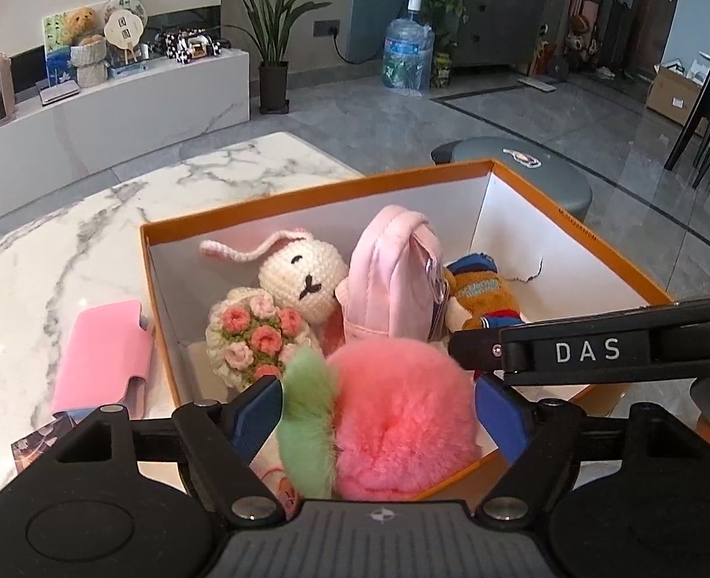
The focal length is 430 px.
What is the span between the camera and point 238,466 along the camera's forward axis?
0.242ft

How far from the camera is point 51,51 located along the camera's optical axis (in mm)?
1098

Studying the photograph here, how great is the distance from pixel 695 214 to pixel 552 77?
2101 millimetres

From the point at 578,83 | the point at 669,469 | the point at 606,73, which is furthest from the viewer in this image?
the point at 606,73

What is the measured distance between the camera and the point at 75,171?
4.122 feet

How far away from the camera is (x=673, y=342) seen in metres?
0.088

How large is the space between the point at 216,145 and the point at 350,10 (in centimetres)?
117.2

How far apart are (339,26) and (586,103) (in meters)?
1.944

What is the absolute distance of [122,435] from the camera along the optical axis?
0.078 meters

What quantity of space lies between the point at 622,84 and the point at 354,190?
4860 mm

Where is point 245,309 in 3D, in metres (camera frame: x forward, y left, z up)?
(0.259, 0.067, -0.012)

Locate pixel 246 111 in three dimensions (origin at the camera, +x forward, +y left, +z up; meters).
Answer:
(1.654, 0.462, 0.736)

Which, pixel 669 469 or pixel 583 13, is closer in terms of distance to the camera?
pixel 669 469

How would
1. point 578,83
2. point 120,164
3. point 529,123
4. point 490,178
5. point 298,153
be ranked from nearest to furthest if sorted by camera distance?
1. point 490,178
2. point 298,153
3. point 120,164
4. point 529,123
5. point 578,83

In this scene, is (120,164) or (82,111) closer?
(82,111)

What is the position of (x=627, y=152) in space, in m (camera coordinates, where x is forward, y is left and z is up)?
(1.979, -1.531, 0.768)

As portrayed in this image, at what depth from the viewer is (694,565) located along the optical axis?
35 millimetres

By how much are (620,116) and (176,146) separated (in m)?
2.976

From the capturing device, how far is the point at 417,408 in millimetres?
140

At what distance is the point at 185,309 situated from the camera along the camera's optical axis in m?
0.297

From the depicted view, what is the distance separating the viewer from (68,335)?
0.319 m

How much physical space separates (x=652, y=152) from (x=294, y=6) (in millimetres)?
2236

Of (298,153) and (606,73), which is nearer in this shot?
(298,153)
